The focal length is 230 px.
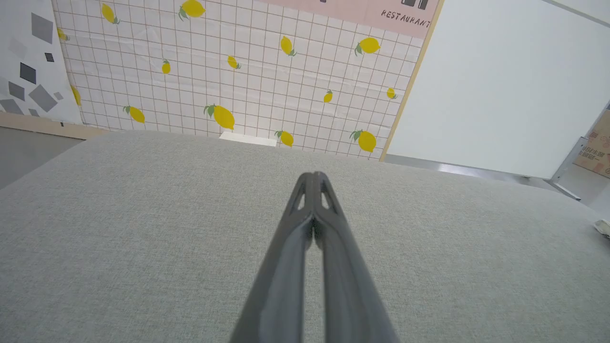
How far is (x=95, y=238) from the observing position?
0.22m

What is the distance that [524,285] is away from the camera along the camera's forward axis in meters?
0.26

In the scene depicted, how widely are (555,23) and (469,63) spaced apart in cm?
38.7

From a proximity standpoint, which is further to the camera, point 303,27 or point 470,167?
point 470,167

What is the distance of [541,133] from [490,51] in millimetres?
585

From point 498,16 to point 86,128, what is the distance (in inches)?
69.19

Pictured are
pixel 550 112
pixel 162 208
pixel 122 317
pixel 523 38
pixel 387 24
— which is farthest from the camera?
pixel 550 112

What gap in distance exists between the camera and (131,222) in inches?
9.67

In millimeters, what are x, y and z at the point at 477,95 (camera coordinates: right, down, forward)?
(807, -313, 1060)

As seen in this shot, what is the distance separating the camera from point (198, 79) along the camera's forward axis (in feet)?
2.84

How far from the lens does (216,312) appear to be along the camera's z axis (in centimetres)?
18.6

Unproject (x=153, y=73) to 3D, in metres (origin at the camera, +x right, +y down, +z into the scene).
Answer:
(-0.551, -0.331, 0.852)

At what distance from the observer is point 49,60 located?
81.0cm

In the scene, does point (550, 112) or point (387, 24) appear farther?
point (550, 112)

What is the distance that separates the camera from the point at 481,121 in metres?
1.13

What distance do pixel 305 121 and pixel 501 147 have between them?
107.2 centimetres

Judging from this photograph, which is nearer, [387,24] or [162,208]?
[162,208]

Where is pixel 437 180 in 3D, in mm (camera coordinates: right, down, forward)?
(259, 33, 450)

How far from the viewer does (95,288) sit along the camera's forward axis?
0.601 ft

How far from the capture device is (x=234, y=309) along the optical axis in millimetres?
189

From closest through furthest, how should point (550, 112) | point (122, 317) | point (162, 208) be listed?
point (122, 317) < point (162, 208) < point (550, 112)

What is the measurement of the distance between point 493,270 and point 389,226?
0.13m

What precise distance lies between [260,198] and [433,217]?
247 mm
